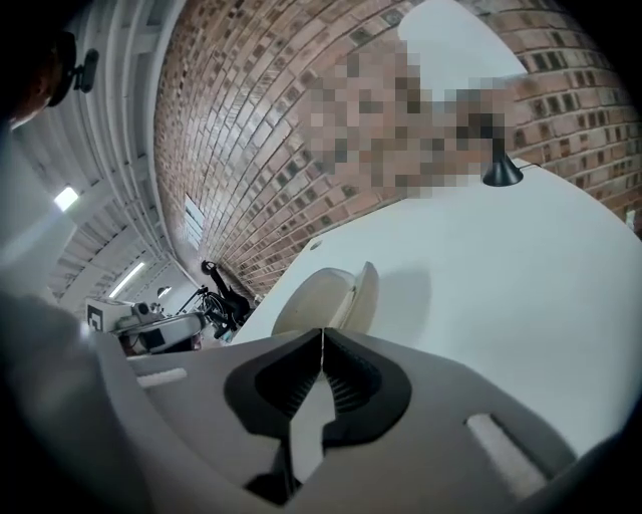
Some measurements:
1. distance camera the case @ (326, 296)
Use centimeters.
Around 25.2 centimeters.
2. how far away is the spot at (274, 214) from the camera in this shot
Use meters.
Around 0.705 meters.
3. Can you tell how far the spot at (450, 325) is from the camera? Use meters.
Around 0.119 meters.
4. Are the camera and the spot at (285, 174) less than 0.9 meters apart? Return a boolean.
True
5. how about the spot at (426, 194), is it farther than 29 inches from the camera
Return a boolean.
False
